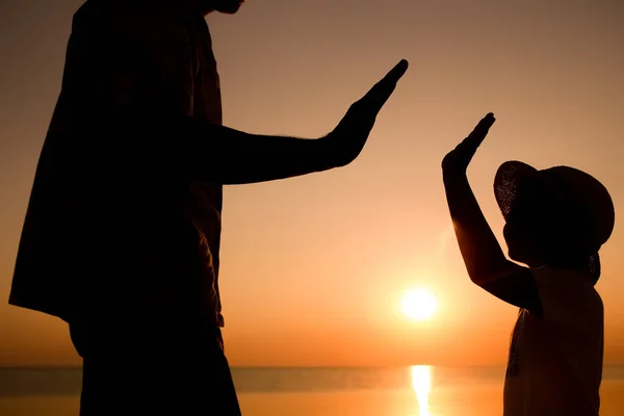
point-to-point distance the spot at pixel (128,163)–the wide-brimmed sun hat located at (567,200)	891 millimetres
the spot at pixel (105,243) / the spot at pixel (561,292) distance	830 millimetres
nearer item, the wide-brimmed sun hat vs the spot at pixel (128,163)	The spot at pixel (128,163)
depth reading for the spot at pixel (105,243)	1133 millimetres
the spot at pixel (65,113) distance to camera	1184 millimetres
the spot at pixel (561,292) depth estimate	1579 millimetres
